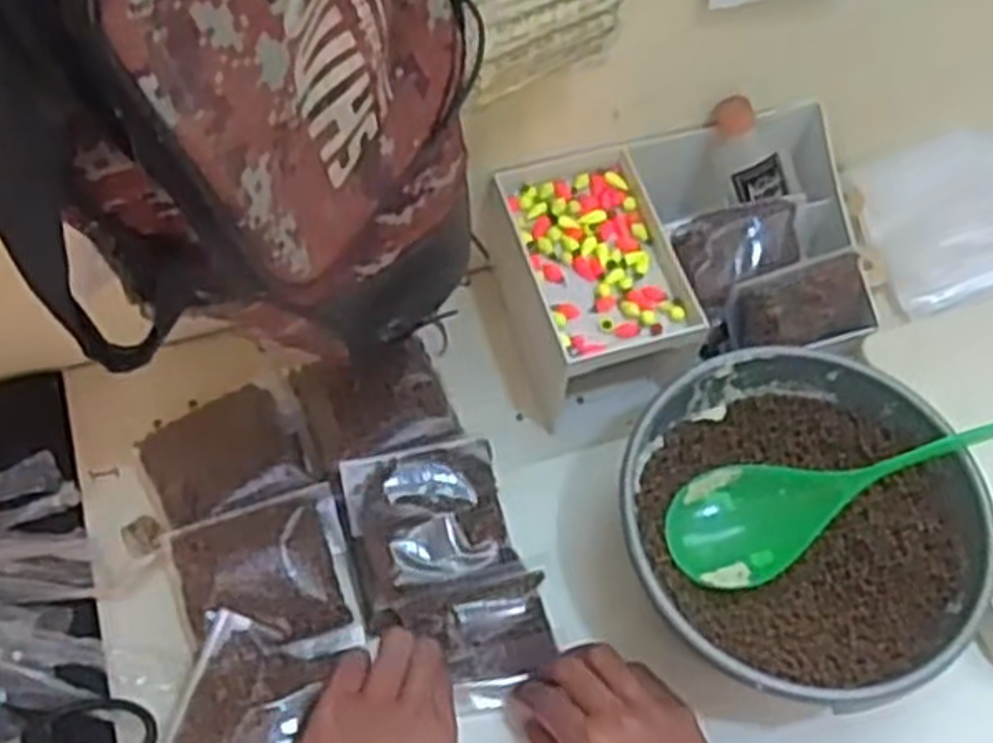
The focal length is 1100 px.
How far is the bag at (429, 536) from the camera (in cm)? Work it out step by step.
Opposite edges: (351, 537), (500, 500)
True size ≈ 9.2 cm
Size in the image = √((500 - 351)² + (537 - 500)²) = 154 px
Depth = focal length · true size / size in the image = 1100 · 9.2 / 154 = 65.7 cm
